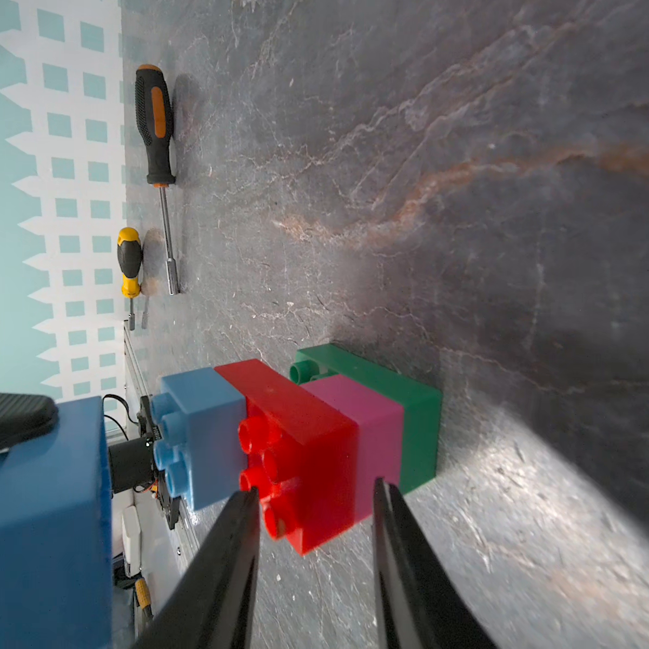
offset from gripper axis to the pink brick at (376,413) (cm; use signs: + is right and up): 1.5, 1.4
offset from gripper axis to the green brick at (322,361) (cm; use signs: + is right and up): 0.0, 0.3
